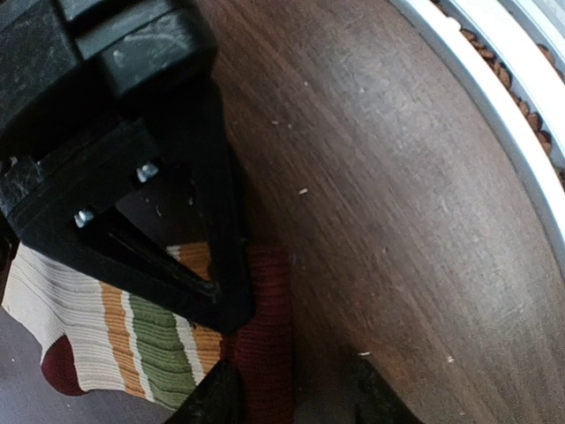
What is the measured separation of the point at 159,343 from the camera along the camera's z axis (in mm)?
119

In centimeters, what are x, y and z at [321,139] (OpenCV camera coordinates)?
(1.2, -3.0, 10.6)

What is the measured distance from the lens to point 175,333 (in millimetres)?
116

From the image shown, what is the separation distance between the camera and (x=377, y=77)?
0.10 metres

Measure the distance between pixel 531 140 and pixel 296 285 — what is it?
0.11m

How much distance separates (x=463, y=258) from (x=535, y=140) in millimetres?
54

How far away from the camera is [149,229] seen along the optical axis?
0.417 ft

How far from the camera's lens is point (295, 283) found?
109mm

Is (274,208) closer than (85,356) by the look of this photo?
Yes

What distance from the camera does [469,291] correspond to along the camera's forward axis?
92 millimetres

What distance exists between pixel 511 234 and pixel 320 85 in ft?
0.30

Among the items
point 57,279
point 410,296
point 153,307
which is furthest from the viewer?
point 57,279

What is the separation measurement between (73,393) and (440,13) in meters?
0.29

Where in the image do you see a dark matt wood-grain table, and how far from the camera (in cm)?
(397, 177), 9.9 cm

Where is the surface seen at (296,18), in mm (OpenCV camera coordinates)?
(3, -88, 108)

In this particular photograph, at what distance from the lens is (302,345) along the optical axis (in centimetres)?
10.8

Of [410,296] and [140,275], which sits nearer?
[140,275]

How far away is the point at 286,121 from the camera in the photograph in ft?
0.36
